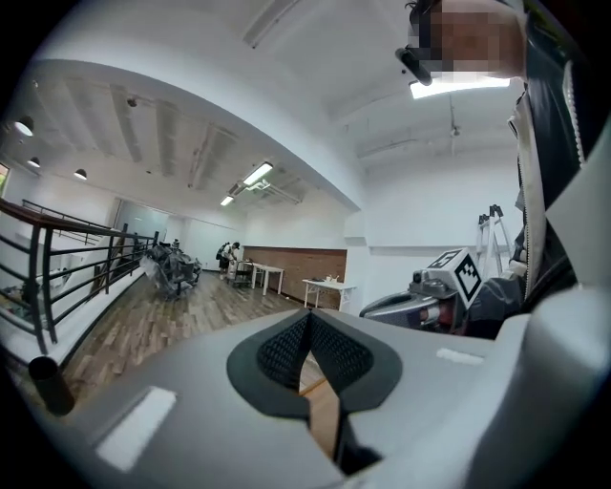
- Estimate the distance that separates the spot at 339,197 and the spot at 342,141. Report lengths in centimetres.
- My estimate is 97.1 centimetres.
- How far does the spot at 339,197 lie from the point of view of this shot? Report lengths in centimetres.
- It's about 216.4 centimetres away.
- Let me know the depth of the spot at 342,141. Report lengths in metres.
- Close to 2.091 metres.
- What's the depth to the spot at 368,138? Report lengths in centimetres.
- Approximately 215.4 centimetres.
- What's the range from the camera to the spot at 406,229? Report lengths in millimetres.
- Approximately 2079 millimetres.
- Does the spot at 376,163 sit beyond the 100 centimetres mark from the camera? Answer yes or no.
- yes
